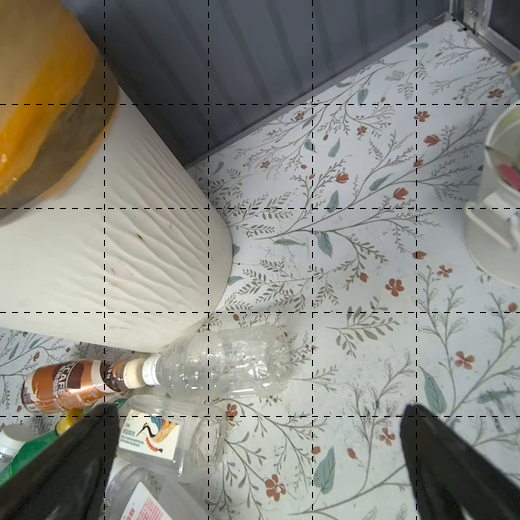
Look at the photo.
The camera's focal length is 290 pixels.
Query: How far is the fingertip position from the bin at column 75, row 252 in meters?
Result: Approx. 0.189 meters
